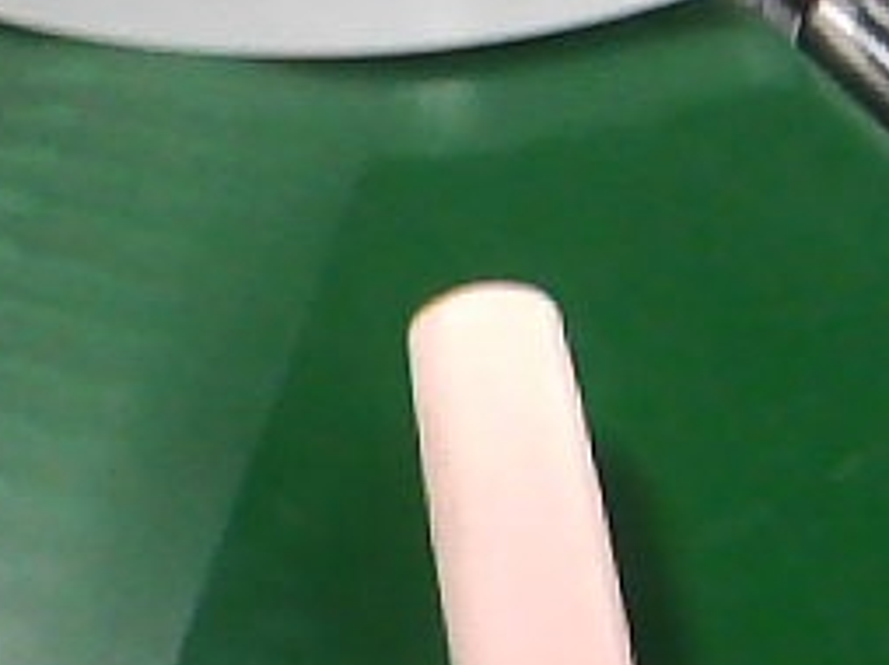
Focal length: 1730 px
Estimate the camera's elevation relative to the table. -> approx. 0.361 m
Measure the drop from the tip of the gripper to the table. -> approx. 0.247 m
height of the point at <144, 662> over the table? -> approx. 0.000 m
